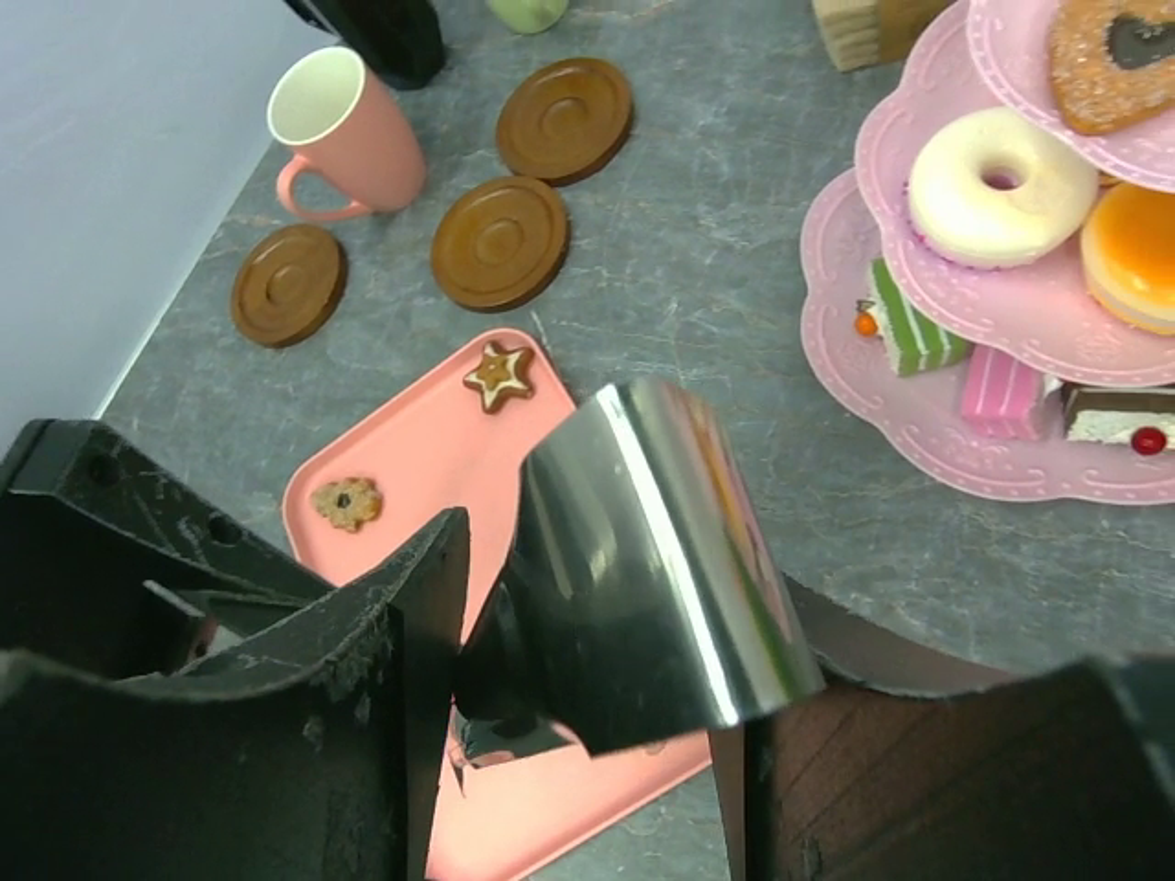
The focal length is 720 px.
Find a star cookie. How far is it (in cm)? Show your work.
Position in the image: (500, 377)
Edge pixels: (498, 345), (498, 410)
Size in pixels = 410 - 345 = 65 px
Physical size ~ 4.5 cm
Distance = focal length * physical size / size in pixels = 720 * 4.5 / 65 = 49.8 cm
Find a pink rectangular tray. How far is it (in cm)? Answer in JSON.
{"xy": [430, 448], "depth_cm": 50.0}
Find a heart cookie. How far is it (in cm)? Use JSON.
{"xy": [1111, 46], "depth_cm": 20.7}
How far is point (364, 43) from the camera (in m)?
0.563
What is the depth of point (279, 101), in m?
0.516
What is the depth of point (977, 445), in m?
0.380
